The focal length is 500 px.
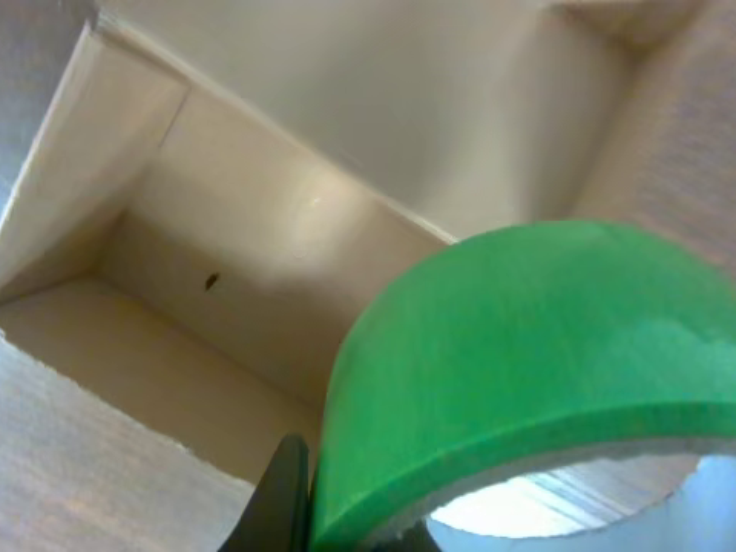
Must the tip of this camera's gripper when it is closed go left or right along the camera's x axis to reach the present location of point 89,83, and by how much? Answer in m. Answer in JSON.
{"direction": "left", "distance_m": 0.101}

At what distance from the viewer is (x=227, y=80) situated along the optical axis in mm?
182

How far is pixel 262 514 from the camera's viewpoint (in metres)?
0.06

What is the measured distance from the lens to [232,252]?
0.29m

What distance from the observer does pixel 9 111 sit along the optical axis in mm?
276

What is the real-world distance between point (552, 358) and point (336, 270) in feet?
0.77

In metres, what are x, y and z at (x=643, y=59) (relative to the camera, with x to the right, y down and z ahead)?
(0.147, -0.116, 0.274)

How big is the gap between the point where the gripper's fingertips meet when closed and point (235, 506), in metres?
0.27

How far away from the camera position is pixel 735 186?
287 millimetres

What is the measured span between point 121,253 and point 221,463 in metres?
0.15

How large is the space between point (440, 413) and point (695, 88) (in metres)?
0.29

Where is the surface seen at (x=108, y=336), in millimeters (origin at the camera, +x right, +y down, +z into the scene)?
(-135, 32, 249)

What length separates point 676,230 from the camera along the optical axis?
0.955 ft

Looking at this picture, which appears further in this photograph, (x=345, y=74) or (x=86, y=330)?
(x=86, y=330)

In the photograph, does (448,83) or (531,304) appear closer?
(531,304)

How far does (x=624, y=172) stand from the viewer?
0.934ft

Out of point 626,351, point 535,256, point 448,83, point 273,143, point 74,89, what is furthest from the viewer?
point 273,143

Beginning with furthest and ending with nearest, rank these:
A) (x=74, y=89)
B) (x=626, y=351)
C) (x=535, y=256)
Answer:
(x=74, y=89), (x=535, y=256), (x=626, y=351)

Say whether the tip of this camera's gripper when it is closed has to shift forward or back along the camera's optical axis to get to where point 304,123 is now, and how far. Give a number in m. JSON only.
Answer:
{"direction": "forward", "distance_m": 0.093}

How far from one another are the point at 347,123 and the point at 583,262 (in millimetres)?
134

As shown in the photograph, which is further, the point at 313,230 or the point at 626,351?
the point at 313,230

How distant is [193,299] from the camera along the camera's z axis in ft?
0.98

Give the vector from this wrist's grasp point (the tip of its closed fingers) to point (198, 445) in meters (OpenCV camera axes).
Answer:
(-0.069, 0.041, 0.122)

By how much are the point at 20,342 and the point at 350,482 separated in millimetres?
204

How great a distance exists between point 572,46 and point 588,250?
9.29 inches

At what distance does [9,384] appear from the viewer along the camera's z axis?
30.9 cm

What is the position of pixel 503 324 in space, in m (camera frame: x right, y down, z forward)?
(0.019, 0.007, 0.071)
